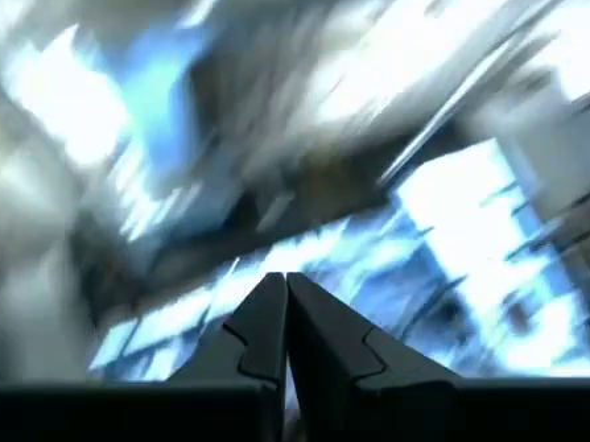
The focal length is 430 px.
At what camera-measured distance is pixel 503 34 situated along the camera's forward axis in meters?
4.010

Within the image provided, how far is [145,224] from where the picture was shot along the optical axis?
11.418ft

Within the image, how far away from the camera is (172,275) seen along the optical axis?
3677 mm

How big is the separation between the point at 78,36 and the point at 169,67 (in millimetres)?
637

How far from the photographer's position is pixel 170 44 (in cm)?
288.9

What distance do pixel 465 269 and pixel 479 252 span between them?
238 millimetres

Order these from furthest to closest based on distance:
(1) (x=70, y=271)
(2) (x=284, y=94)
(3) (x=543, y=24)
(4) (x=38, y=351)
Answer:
1. (3) (x=543, y=24)
2. (2) (x=284, y=94)
3. (1) (x=70, y=271)
4. (4) (x=38, y=351)

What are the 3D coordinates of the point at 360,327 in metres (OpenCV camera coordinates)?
(0.011, 0.018, 0.075)

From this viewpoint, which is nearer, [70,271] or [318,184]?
[70,271]

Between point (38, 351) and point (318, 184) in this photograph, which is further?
point (318, 184)

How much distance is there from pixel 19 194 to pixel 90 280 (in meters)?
0.909

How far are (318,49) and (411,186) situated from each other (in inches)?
79.59

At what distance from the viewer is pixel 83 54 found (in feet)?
8.540

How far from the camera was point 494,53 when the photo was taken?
13.435 ft

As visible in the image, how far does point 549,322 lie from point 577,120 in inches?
75.66

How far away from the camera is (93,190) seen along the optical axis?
10.147 feet

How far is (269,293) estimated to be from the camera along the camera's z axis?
0.297 ft

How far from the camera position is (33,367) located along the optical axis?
2662mm

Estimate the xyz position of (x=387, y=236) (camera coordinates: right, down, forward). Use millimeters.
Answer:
(985, 170, 4766)

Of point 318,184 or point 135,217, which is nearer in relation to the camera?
point 135,217

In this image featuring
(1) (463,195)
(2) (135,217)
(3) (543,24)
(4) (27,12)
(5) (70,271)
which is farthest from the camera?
(1) (463,195)

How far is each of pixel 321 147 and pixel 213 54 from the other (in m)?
1.441

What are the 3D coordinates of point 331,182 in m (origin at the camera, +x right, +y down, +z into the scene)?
(0.366, -0.391, 4.450)
